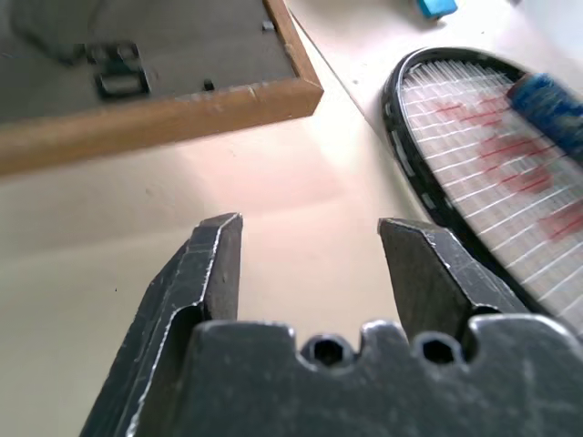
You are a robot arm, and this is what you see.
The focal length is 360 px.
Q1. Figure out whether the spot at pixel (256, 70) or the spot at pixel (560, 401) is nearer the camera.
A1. The spot at pixel (560, 401).

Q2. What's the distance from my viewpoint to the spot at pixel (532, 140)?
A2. About 28.0 centimeters.

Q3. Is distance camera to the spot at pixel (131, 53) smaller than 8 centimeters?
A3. Nope.

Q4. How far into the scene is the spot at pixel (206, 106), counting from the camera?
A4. About 13.6 centimeters.

